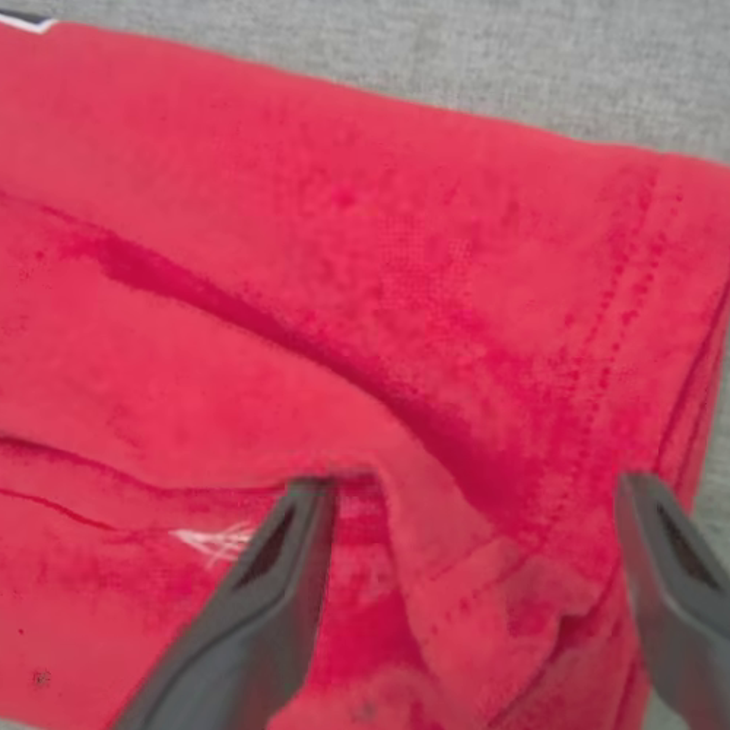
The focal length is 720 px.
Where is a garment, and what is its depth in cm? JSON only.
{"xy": [27, 276], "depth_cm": 14.8}
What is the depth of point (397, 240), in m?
0.137
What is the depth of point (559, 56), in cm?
13.9
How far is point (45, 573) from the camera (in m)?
0.147
